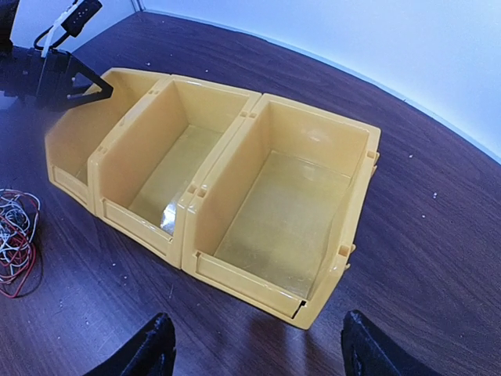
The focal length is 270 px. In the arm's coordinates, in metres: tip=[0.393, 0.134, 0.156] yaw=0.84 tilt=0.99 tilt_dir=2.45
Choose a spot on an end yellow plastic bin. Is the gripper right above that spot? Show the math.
End yellow plastic bin: pixel (274, 211)
Spot straight below the gripper: (269, 335)
Gap right in the image ~ 0.009 m
Gap up in the image ~ 0.122 m
Image right, in the arm's axes = (cos(yaw), sin(yaw)) = (cos(0.84), sin(0.84)) = (0.667, 0.745)
Image up, in the arm's axes = (-sin(yaw), cos(yaw)) = (-0.745, 0.667)
Move = gap right * image right + gap up * image up = 0.009 * (0.667, 0.745) + 0.122 * (-0.745, 0.667) = (-0.085, 0.088) m
New position = tip + move = (0.393, 0.134) + (-0.085, 0.088) = (0.308, 0.222) m
Distance to move = sqrt((-0.085)**2 + 0.088**2) = 0.122 m
Lined up (within 0.02 m)? 0.122 >= 0.02, so no
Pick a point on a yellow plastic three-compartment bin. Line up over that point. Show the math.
Yellow plastic three-compartment bin: pixel (240, 184)
Spot straight below the gripper: (269, 335)
Gap right in the image ~ -0.022 m
Gap up in the image ~ 0.136 m
Image right, in the arm's axes = (cos(yaw), sin(yaw)) = (cos(0.84), sin(0.84)) = (0.667, 0.745)
Image up, in the arm's axes = (-sin(yaw), cos(yaw)) = (-0.745, 0.667)
Move = gap right * image right + gap up * image up = -0.022 * (0.667, 0.745) + 0.136 * (-0.745, 0.667) = (-0.116, 0.074) m
New position = tip + move = (0.393, 0.134) + (-0.116, 0.074) = (0.277, 0.208) m
Distance to move = sqrt((-0.116)**2 + 0.074**2) = 0.138 m
Lined up before moving (within 0.02 m)? 0.138 >= 0.02, so no
